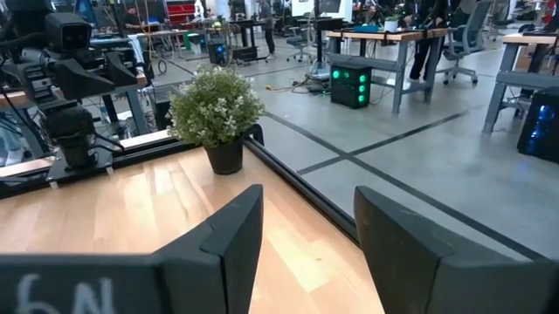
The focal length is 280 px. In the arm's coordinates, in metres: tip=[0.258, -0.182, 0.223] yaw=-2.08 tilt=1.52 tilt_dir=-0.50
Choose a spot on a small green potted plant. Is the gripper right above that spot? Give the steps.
Small green potted plant: pixel (216, 108)
Where the gripper would land: below the picture
Error right in the picture ≈ -0.127 m
Error up in the picture ≈ 0.404 m
Picture right, in the arm's axes = (cos(yaw), sin(yaw)) = (cos(-2.08), sin(-2.08)) = (-0.487, -0.873)
Picture up, in the arm's axes = (-sin(yaw), cos(yaw)) = (0.873, -0.487)
Move = error right × picture right + error up × picture up = -0.127 × (-0.487, -0.873) + 0.404 × (0.873, -0.487) = (0.415, -0.086) m
New position = tip + move = (0.258, -0.182) + (0.415, -0.086) = (0.673, -0.268) m
Length of the move = √(0.415² + (-0.086)²) = 0.424 m
Lined up (within 0.02 m)? 0.424 ≥ 0.02, so no
